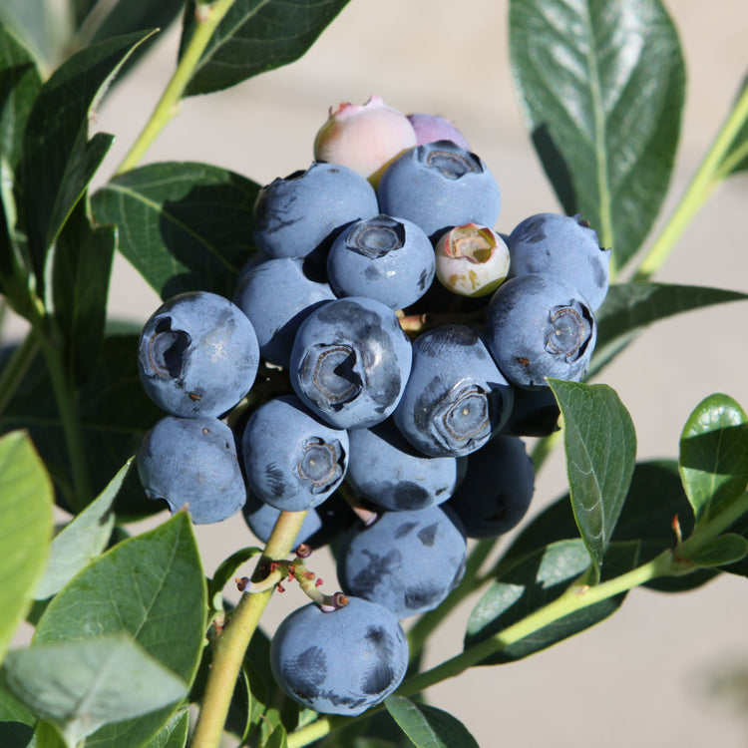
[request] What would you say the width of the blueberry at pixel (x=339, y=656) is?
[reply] 1.7 cm
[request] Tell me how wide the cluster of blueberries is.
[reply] 5.0 cm
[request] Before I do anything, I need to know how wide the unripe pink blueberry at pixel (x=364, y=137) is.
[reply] 1.3 cm
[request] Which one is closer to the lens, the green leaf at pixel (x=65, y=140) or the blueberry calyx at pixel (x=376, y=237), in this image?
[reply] The blueberry calyx
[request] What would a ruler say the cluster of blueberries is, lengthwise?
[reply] 7.1 cm
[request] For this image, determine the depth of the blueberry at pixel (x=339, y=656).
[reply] 16.8 cm
